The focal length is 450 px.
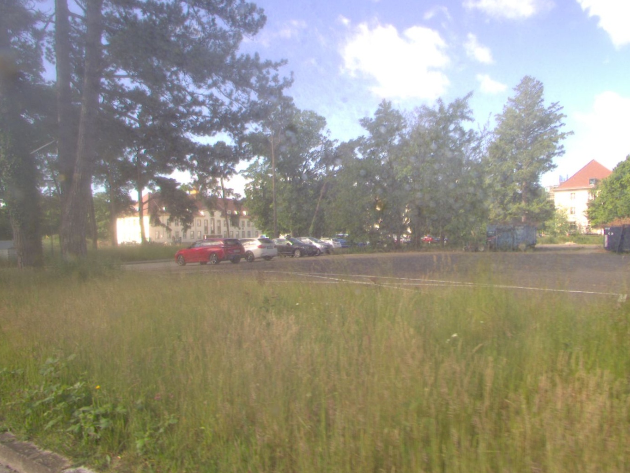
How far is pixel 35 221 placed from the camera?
50.4 feet

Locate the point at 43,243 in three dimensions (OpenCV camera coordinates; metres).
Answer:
(-8.93, 0.24, 15.58)

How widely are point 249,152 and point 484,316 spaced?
16.8m

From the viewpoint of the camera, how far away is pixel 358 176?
99.4ft

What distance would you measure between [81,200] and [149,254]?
21080 millimetres

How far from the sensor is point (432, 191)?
28692 millimetres

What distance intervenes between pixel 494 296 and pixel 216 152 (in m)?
16.2

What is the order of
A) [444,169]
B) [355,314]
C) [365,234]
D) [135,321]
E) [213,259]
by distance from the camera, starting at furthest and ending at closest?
[365,234] > [444,169] > [213,259] > [355,314] > [135,321]

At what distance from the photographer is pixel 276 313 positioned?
19.3 ft

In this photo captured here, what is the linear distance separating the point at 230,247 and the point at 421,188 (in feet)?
43.2

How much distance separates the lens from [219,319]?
530 cm

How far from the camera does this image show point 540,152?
7718 cm

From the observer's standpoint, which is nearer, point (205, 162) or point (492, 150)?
point (205, 162)

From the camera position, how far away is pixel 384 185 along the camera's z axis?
33.8 m

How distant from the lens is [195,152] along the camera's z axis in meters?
19.0

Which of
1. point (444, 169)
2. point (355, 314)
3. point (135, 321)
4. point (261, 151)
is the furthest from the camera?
point (444, 169)

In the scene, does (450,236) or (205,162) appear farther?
(450,236)

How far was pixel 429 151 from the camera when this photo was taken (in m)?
31.2

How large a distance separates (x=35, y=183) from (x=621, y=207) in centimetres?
7105

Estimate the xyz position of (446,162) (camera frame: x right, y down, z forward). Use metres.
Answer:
(8.48, -4.56, 28.72)

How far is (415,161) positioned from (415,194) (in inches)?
112

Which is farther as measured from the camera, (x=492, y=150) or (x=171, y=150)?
(x=492, y=150)

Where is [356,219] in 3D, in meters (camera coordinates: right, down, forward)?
(2.83, -1.10, 30.54)
